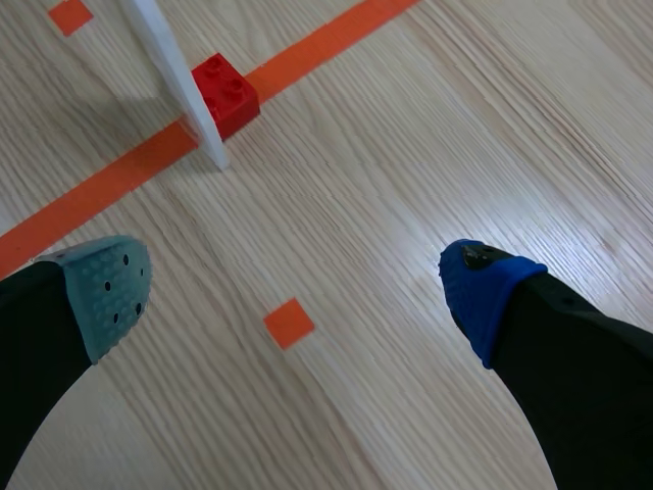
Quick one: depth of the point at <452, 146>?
221mm
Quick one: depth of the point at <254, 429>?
194mm
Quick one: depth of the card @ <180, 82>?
146mm
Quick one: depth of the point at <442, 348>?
202mm
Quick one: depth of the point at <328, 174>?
217mm
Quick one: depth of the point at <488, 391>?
199mm
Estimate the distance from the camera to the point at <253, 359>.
200mm
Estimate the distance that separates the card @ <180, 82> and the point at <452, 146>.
144mm
